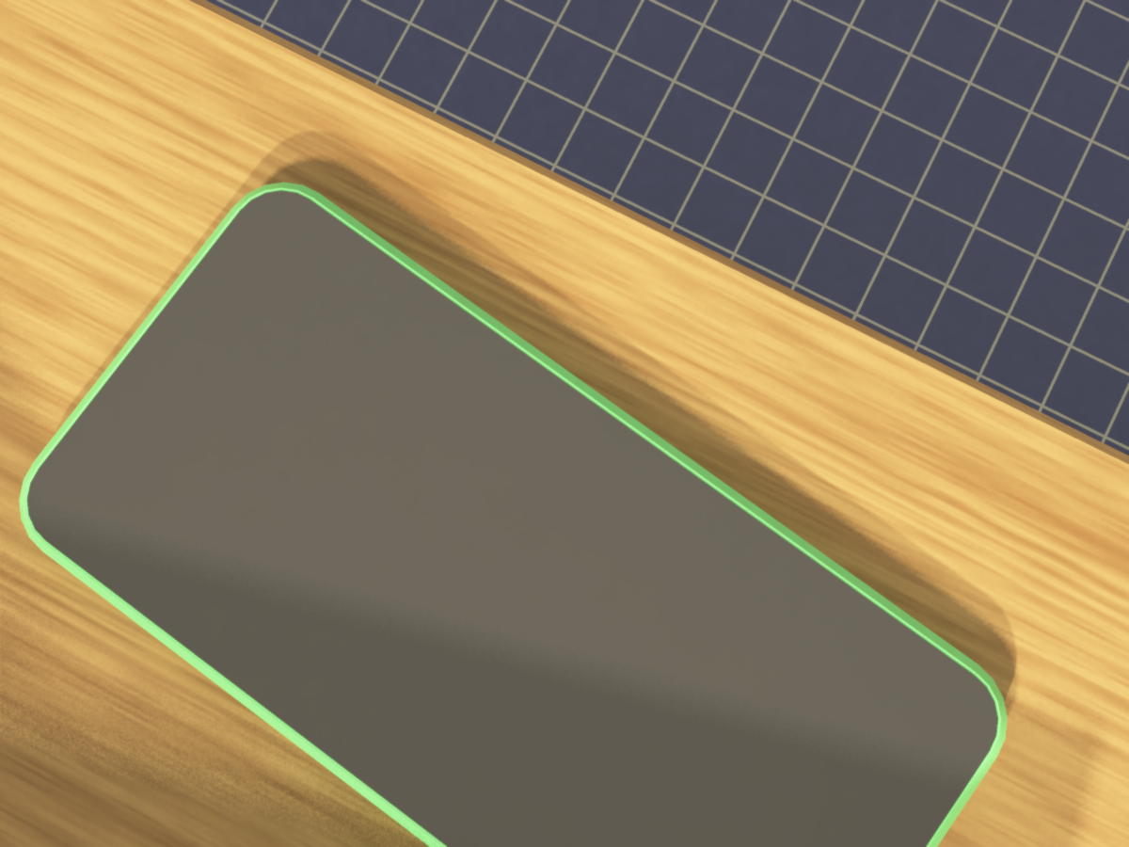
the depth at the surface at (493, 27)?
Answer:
Close to 1.021 metres.
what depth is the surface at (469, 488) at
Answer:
About 0.204 metres from the camera.
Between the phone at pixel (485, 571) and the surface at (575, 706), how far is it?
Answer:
Close to 0.026 metres.
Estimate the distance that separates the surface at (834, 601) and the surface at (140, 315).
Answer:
About 0.129 metres, straight-line.
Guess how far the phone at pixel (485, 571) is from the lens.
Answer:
I'd say 0.203 metres.
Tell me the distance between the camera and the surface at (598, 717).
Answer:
I'd estimate 0.199 metres.
